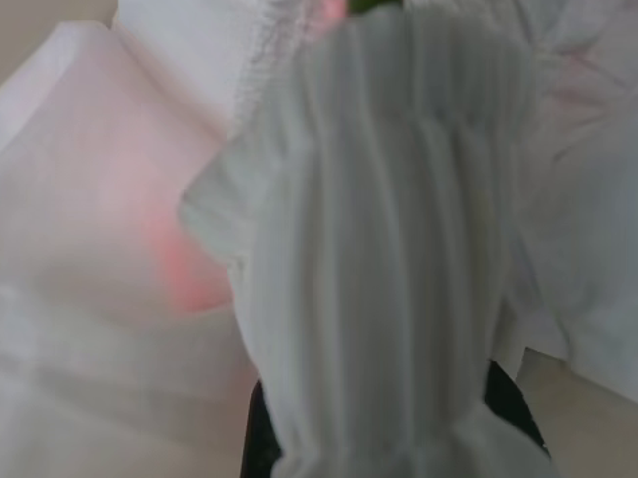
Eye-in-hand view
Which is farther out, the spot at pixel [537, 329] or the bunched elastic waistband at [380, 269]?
spot at pixel [537, 329]
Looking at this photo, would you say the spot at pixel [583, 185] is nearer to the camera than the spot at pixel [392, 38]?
No.
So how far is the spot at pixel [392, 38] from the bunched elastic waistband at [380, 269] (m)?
0.027
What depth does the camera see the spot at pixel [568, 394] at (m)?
0.124
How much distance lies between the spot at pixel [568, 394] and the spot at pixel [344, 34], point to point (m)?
0.103
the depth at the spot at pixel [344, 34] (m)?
0.062
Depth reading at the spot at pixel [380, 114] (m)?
0.062
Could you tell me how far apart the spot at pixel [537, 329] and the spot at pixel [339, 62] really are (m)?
0.084
